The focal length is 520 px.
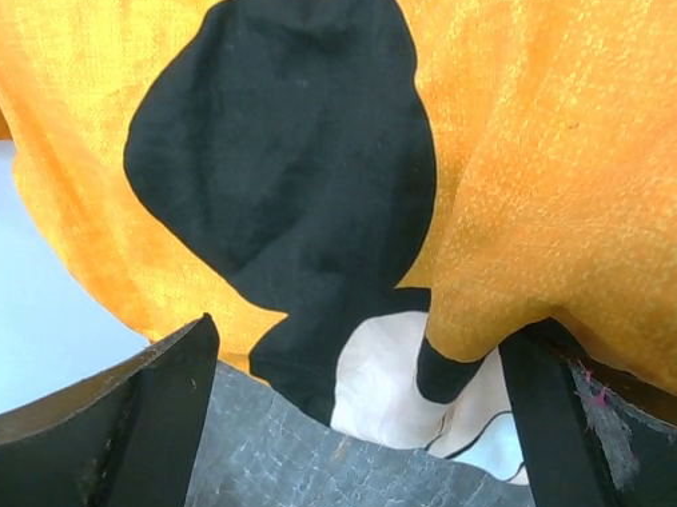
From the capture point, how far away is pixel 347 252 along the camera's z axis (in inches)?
7.31

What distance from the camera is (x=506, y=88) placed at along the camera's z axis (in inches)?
4.58

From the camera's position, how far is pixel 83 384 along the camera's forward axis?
99 mm

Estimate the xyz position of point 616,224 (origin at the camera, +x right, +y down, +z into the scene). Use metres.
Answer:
(0.052, -0.005, 0.095)

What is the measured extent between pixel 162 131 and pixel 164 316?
109mm

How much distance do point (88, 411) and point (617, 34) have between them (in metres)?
0.124

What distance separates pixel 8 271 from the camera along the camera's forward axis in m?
0.397

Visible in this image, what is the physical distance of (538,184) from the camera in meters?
0.116

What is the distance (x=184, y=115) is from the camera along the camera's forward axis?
21.2cm

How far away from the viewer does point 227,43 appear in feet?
0.653

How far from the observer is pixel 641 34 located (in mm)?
103

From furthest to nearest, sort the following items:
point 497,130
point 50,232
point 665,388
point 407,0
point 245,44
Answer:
1. point 50,232
2. point 245,44
3. point 407,0
4. point 497,130
5. point 665,388

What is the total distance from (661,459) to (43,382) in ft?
1.695

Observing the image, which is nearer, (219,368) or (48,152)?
(48,152)

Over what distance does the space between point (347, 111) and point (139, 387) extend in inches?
4.46

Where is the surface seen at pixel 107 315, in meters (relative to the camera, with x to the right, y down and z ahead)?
(-0.202, 0.055, 0.466)

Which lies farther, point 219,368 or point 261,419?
point 219,368

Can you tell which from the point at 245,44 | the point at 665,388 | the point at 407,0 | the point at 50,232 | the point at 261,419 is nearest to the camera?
the point at 665,388

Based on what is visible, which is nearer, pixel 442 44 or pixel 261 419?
pixel 442 44

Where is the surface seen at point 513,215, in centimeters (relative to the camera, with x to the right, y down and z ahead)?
(4.0, -0.9, 11.8)

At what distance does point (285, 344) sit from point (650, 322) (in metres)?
0.170

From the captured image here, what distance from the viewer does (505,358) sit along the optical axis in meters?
0.142

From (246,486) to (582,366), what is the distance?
16.18 inches
